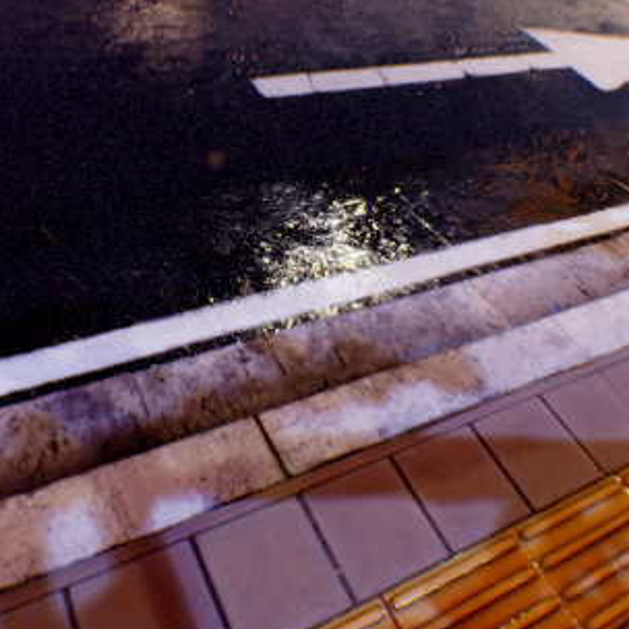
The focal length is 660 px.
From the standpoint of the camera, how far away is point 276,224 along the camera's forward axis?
3.07 metres

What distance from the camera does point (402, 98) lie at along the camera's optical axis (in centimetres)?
414

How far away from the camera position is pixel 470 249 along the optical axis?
3368mm

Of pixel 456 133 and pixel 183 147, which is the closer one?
pixel 183 147

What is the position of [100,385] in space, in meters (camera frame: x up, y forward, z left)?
(-0.24, 2.28, 0.76)

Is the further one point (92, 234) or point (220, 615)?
point (92, 234)

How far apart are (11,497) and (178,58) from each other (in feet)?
9.26

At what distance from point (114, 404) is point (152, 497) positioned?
0.46 meters

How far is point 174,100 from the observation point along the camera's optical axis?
346 centimetres

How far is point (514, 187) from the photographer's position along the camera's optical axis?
3832 millimetres

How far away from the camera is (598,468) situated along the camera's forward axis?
2.46 metres

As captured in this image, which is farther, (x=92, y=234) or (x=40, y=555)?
(x=92, y=234)

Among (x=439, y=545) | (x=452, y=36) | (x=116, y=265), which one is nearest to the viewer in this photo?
(x=439, y=545)

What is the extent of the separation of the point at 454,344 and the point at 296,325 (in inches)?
26.6

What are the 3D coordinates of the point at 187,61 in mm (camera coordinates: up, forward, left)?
(1530, 3747, 769)

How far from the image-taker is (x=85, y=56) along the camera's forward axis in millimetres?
3489

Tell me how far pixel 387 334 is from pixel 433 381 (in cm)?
40

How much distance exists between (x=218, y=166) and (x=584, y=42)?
12.6 feet

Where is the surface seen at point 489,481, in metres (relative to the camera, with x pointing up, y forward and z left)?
(-0.51, 2.29, -0.54)

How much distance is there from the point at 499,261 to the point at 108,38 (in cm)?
255

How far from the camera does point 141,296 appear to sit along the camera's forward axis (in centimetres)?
258

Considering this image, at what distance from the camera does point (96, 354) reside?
2.36 metres

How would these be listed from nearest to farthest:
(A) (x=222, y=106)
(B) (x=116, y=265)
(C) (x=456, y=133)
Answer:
(B) (x=116, y=265), (A) (x=222, y=106), (C) (x=456, y=133)
